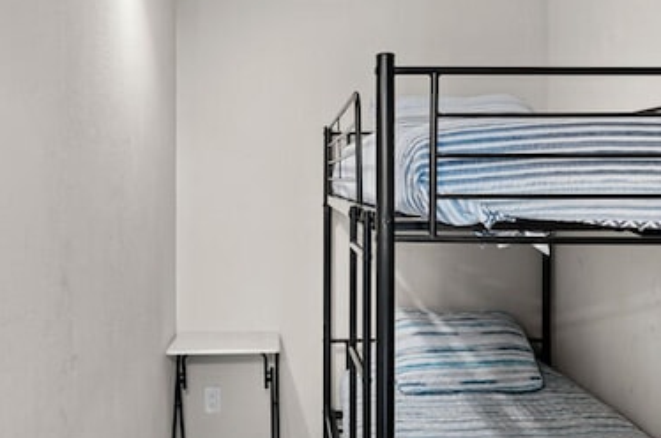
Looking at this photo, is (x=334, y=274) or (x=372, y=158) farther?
(x=334, y=274)

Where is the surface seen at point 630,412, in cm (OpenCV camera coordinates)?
(108, 70, 298)

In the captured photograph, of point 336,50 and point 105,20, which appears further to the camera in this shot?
point 336,50

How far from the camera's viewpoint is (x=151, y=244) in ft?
9.58

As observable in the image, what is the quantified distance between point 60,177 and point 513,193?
98 cm

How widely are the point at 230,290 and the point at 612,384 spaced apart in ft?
5.38

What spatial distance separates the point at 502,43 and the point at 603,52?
65 centimetres

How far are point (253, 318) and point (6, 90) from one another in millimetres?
2385

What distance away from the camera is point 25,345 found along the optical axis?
1.51 metres

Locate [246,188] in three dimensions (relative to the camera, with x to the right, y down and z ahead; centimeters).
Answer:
(-38, -14, 363)

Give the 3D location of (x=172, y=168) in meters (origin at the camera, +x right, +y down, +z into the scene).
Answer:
(-0.69, -0.22, 3.46)

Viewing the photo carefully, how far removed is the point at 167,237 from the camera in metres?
3.32

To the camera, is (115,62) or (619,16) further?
(619,16)

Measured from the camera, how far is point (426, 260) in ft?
12.1

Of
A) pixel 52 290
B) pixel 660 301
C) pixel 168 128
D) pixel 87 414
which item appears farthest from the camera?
pixel 168 128

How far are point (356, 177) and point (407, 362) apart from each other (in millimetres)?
1262

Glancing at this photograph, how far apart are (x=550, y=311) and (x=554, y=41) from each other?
4.00 feet

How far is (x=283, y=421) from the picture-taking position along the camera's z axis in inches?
146

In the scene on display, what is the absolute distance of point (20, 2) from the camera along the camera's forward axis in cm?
146

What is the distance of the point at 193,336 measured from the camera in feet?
11.7

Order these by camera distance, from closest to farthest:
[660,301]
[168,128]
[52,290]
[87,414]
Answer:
[52,290], [87,414], [660,301], [168,128]

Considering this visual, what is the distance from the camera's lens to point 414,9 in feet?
11.9

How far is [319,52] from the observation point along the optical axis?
11.9 feet
